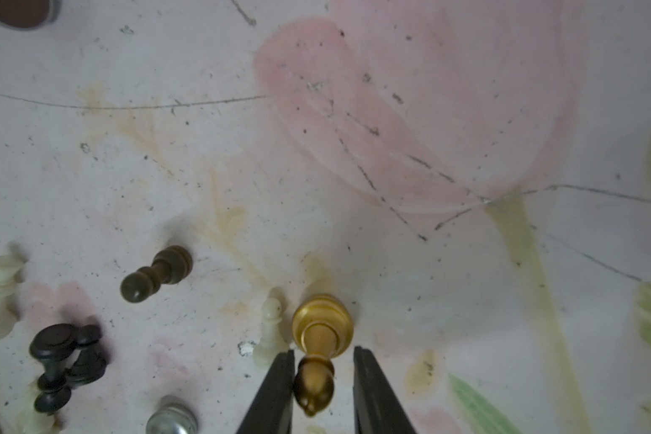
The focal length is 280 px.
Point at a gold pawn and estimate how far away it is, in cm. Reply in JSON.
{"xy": [322, 328], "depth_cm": 10.9}
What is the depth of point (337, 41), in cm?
10.1
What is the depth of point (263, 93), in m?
0.109
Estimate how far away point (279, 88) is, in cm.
10.7
